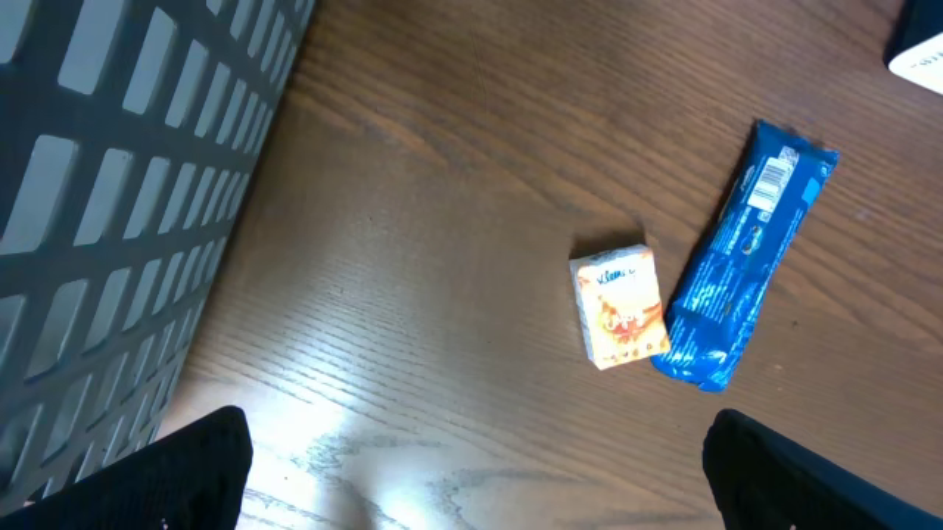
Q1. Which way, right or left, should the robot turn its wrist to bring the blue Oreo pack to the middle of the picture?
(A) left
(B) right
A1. B

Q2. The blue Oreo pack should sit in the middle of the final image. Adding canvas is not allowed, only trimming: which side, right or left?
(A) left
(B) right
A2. A

